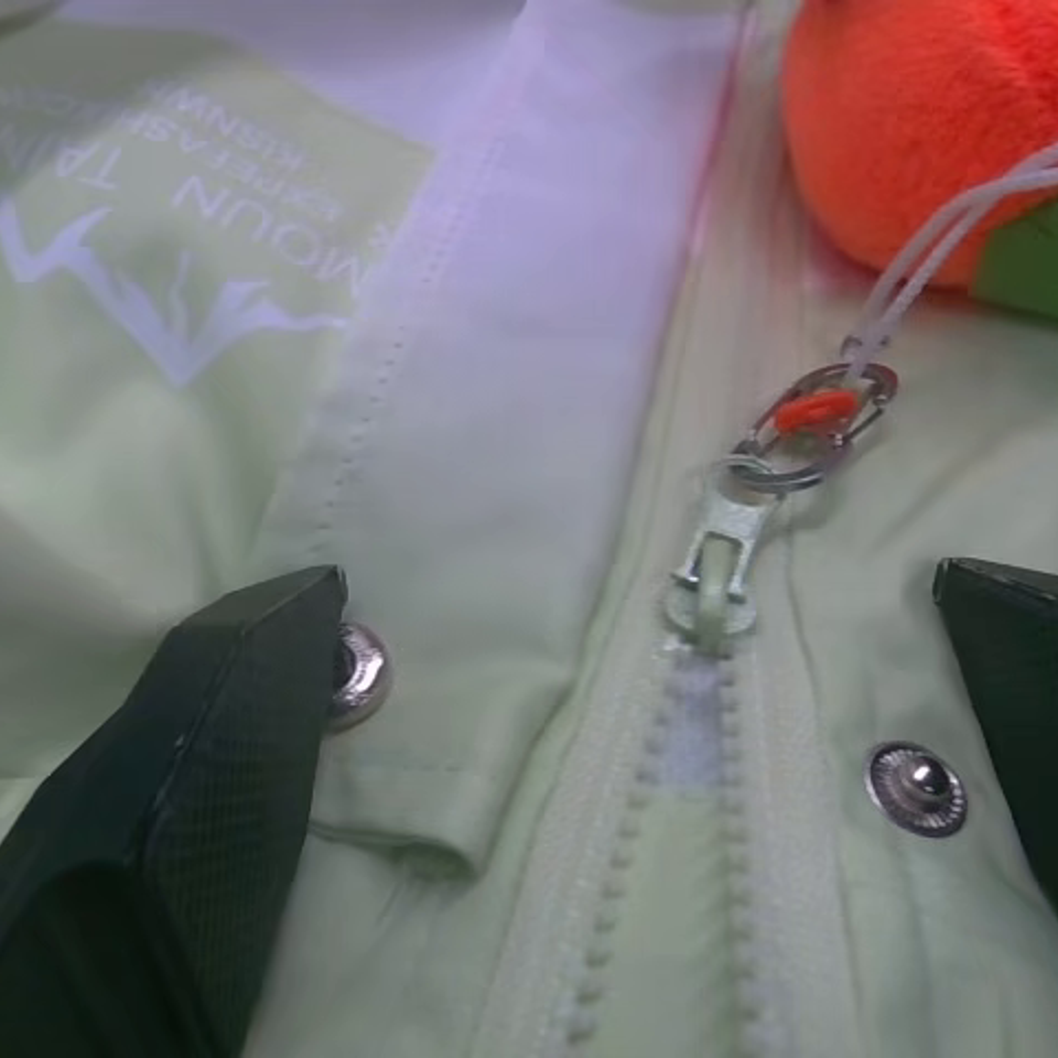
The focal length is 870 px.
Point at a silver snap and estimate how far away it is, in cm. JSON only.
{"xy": [913, 783], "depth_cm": 8.9}
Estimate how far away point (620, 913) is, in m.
0.081
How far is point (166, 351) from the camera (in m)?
0.108
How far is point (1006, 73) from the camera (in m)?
0.107
